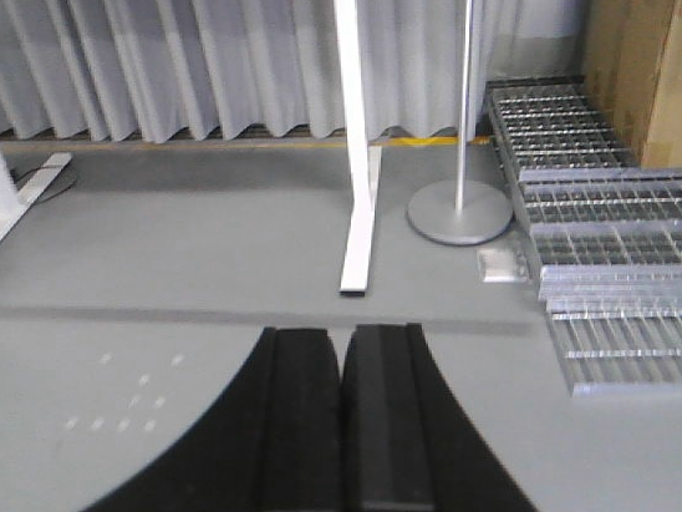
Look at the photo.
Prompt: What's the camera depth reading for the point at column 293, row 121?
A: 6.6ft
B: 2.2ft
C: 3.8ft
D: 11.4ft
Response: A: 6.6ft

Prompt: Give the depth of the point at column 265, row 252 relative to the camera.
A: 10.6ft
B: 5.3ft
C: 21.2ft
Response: B: 5.3ft

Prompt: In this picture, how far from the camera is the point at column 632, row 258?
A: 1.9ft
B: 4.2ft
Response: B: 4.2ft

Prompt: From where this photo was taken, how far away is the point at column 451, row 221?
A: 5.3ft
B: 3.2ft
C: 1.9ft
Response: A: 5.3ft

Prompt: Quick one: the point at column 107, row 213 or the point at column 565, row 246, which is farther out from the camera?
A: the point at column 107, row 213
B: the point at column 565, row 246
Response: A: the point at column 107, row 213

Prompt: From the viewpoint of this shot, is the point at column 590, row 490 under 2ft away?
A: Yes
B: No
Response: B: No

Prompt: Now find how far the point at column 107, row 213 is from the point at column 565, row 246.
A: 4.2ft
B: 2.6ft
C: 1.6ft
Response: A: 4.2ft

